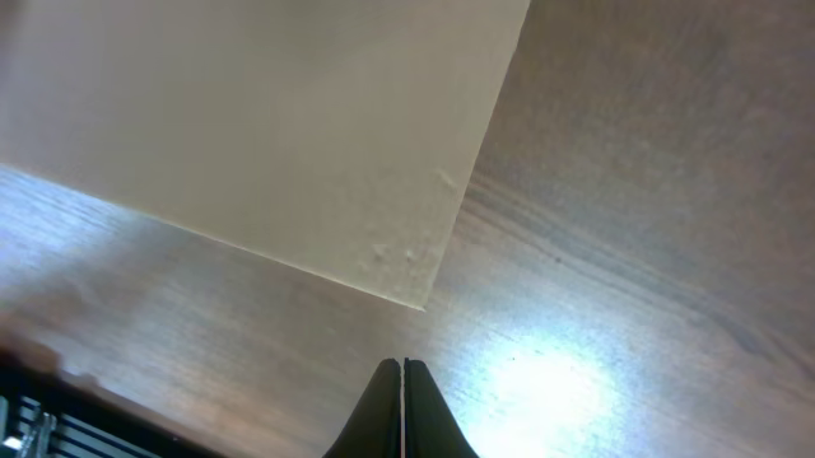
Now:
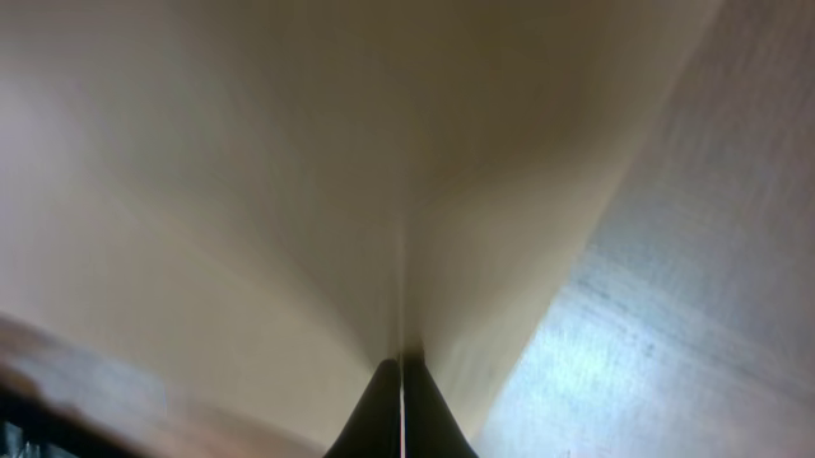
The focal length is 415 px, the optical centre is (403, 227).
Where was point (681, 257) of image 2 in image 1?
[567, 193]
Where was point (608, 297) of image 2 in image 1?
[526, 224]
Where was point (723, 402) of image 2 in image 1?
[607, 298]
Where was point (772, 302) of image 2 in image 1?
[622, 219]
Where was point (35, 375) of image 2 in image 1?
[59, 349]
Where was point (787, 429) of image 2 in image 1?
[647, 313]
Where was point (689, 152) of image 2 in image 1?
[561, 124]
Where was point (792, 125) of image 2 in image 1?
[611, 108]
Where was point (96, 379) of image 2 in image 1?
[120, 345]
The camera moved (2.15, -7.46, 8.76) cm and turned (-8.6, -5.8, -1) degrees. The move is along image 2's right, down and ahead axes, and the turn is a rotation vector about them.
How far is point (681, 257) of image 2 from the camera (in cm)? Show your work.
Match in image 1: (567, 193)
Lens distortion: small
With the camera's turn undone = (567, 193) rotated by (8.6, 5.8, 1) degrees = (624, 129)
Shift in y = 129 - 257 = -128 px
Pixels from centre = 129 - 227 = -98 px
Depth = (focal length * move down - pixels from centre * move ahead) / shift = (415 * (-7.46) - (-98) * 8.76) / (-128) = (-3095.9 - (-858.48)) / (-128) = -2237.42 / (-128) = 17.5 cm
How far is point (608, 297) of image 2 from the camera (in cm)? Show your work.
Match in image 1: (526, 224)
Lens distortion: small
With the camera's turn undone = (526, 224) rotated by (8.6, 5.8, 1) degrees = (576, 162)
Shift in y = 162 - 297 = -135 px
Pixels from centre = 162 - 227 = -65 px
Depth = (focal length * move down - pixels from centre * move ahead) / shift = (415 * (-7.46) - (-65) * 8.76) / (-135) = (-3095.9 - (-569.4)) / (-135) = -2526.5 / (-135) = 18.7 cm
